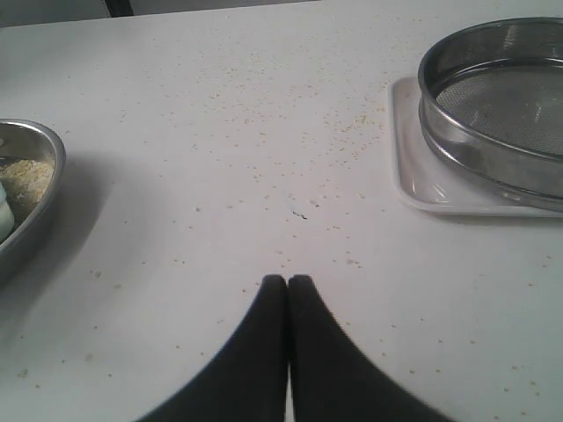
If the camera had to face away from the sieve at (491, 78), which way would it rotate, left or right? Left.
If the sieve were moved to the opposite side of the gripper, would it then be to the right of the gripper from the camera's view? No.
